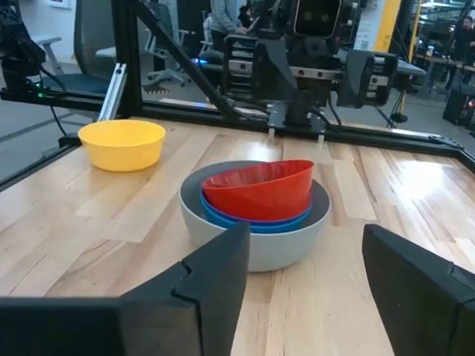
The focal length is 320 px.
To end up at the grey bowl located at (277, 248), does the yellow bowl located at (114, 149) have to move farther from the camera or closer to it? closer
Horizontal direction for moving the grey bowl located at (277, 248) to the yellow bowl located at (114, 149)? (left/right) left
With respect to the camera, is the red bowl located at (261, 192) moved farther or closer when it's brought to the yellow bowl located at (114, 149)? farther
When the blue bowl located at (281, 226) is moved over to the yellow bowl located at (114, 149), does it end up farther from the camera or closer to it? farther
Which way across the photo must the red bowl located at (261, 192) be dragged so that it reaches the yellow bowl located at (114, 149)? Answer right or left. left
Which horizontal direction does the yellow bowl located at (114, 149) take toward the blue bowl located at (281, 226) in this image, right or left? right
